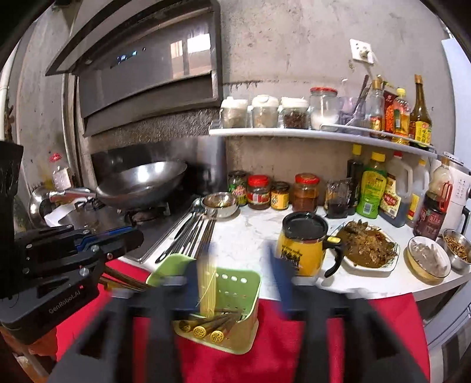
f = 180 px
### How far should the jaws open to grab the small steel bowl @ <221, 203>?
approx. 10 centimetres

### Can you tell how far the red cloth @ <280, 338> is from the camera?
approx. 23 centimetres

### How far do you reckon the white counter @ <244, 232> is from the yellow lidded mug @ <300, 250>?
approx. 26 centimetres

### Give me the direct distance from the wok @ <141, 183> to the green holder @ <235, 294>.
approx. 63 centimetres

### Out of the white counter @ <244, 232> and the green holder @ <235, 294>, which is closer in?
the green holder

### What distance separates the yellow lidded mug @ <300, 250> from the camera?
approx. 29 centimetres

